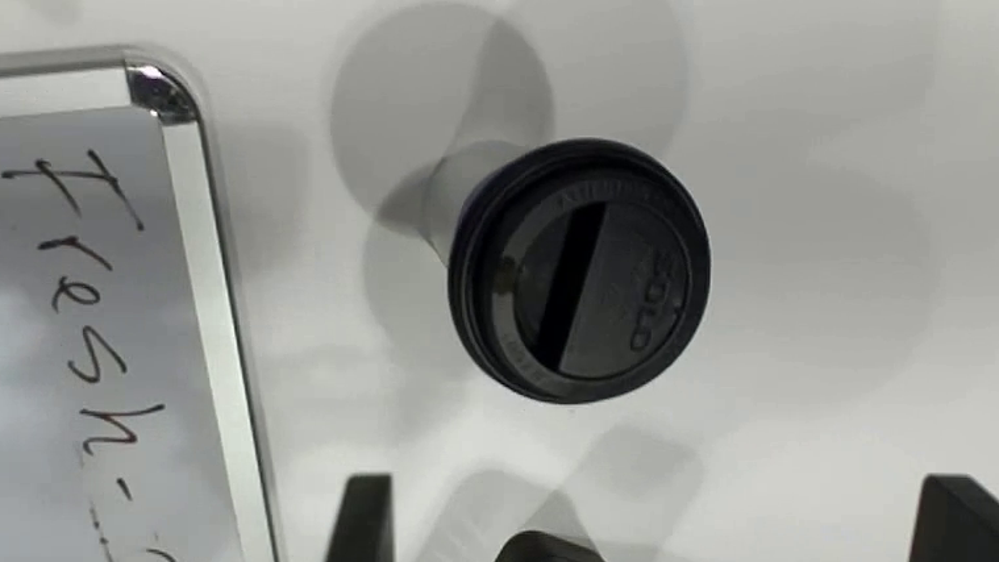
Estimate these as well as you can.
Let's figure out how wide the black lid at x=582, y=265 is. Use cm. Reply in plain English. The true width of the black lid at x=582, y=265 is 7.4 centimetres.
